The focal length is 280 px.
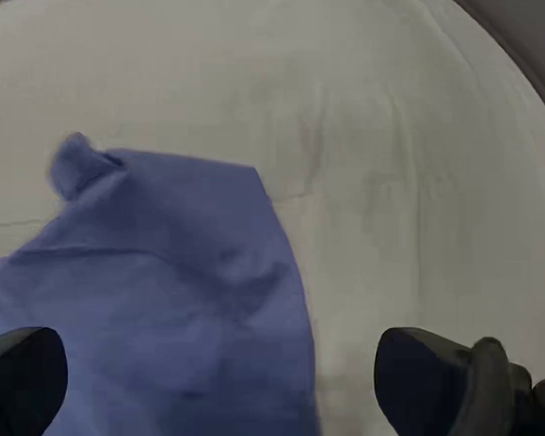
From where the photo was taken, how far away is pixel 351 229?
0.595 feet

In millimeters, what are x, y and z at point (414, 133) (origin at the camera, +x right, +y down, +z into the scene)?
(127, -70, 225)

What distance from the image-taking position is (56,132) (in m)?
0.193

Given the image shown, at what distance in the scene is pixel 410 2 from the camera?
1.210ft

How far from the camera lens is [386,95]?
0.242 metres

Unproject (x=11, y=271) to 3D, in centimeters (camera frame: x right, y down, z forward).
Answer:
(-17.7, 4.1, 13.6)

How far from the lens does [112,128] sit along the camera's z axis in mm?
198

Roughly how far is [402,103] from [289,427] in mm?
270

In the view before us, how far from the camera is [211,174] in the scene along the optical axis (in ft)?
0.612

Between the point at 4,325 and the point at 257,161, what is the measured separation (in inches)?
8.45

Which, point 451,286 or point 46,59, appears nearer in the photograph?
point 451,286

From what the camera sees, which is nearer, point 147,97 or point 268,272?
point 268,272

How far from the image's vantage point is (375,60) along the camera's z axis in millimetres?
266

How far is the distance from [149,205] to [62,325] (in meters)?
0.096

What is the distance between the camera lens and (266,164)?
7.69 inches

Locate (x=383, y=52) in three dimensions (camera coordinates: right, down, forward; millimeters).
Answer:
(134, -182, 275)

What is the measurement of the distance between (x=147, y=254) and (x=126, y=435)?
10.9 centimetres

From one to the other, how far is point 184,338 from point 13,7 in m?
0.852

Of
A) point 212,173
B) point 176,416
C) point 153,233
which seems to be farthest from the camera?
point 212,173

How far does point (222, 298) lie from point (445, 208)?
17.6 cm

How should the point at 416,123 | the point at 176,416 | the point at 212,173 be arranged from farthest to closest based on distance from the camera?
the point at 416,123, the point at 212,173, the point at 176,416

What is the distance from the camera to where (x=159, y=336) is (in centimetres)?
13.7

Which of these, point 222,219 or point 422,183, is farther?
point 422,183
